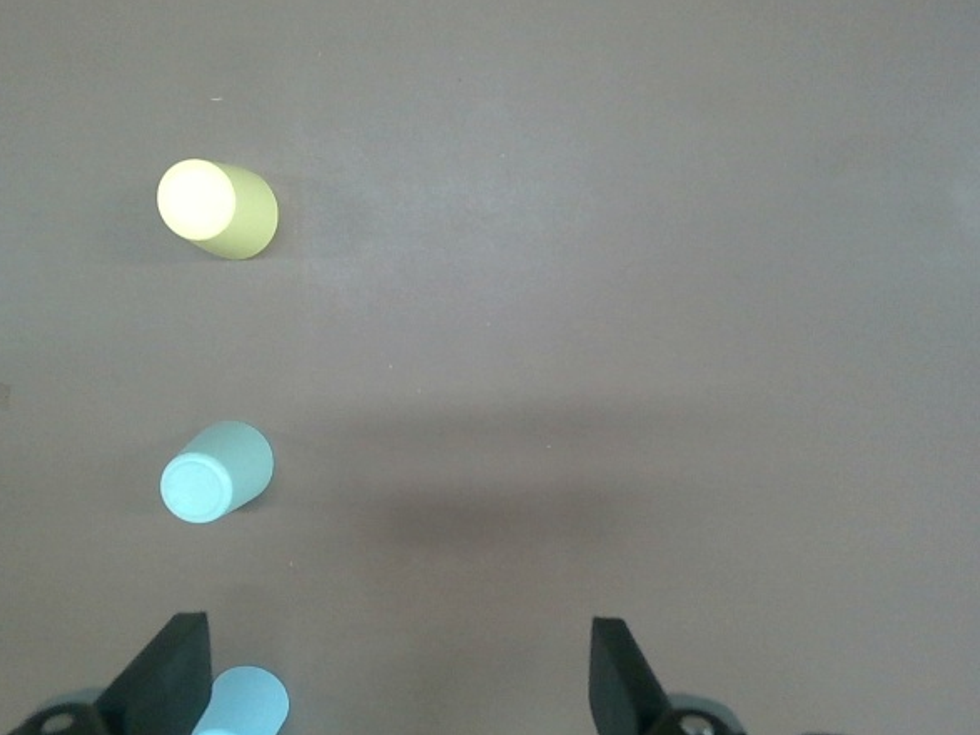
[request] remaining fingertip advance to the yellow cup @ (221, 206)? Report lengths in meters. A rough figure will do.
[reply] 0.31
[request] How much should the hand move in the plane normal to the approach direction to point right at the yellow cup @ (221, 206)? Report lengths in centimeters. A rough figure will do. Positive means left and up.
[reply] (+15, +16)
